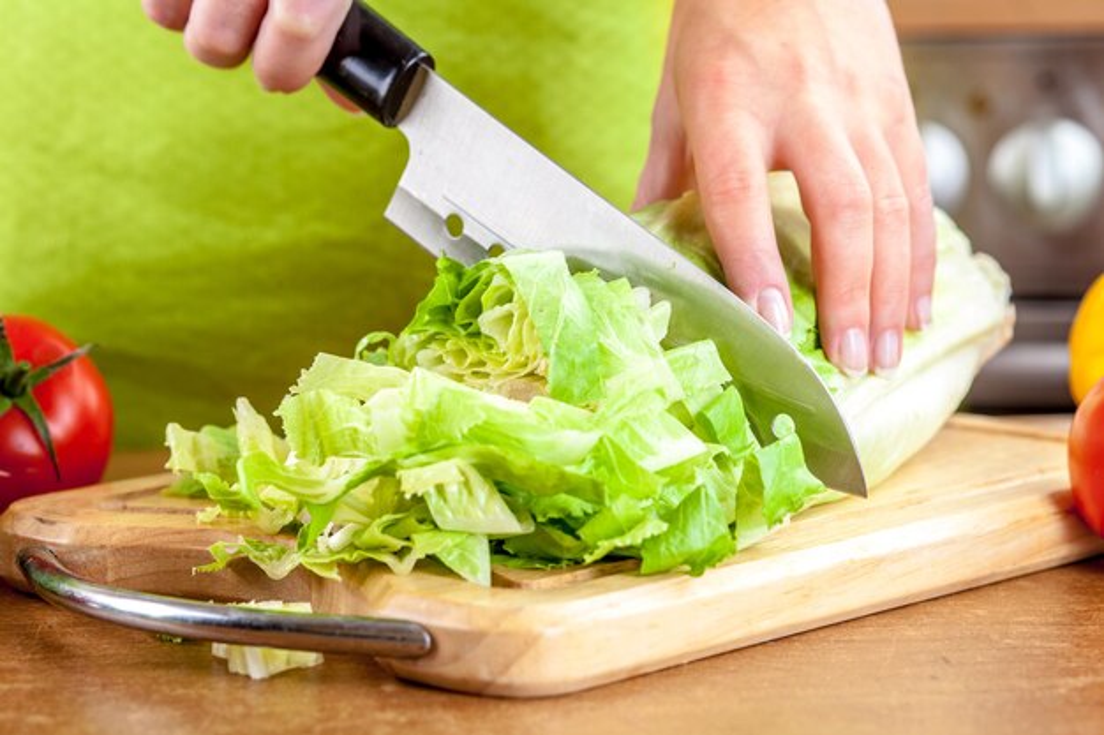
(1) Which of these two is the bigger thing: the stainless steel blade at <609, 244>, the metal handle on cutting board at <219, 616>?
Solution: stainless steel blade
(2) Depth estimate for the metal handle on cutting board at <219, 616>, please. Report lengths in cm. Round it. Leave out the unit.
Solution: 65
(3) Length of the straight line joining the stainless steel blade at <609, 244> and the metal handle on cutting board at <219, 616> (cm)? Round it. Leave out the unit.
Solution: 19
